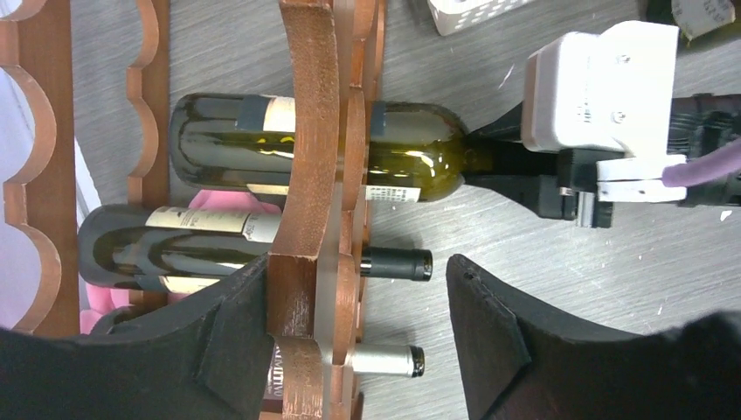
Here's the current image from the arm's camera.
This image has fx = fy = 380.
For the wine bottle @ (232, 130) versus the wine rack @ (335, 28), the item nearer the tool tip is the wine rack.
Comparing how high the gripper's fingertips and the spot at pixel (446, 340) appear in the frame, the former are higher.
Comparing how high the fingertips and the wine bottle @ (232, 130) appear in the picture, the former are lower.
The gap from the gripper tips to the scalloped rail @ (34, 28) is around 264 mm.
